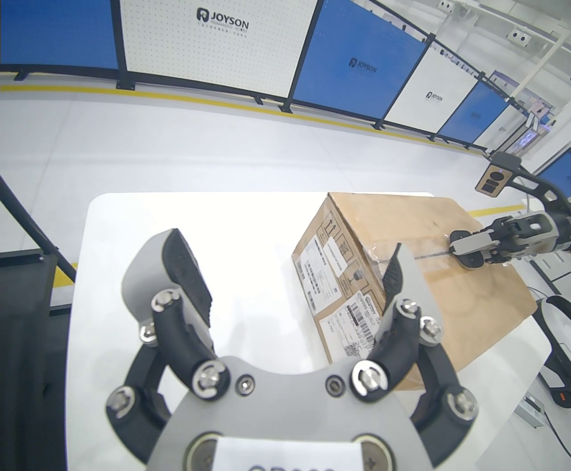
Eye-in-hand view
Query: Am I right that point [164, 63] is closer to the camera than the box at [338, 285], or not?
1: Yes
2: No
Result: 2: No
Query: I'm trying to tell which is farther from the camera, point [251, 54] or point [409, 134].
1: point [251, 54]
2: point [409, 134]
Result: 2: point [409, 134]
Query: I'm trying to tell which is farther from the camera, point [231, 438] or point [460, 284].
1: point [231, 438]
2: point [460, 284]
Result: 2: point [460, 284]
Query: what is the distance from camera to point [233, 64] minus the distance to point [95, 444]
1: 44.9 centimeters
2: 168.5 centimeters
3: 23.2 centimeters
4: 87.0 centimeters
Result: 2: 168.5 centimeters
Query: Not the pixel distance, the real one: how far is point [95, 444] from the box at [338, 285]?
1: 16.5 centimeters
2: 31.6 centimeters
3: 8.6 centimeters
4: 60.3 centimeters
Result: 2: 31.6 centimeters
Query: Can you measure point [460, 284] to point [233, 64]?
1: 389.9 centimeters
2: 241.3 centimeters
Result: 2: 241.3 centimeters
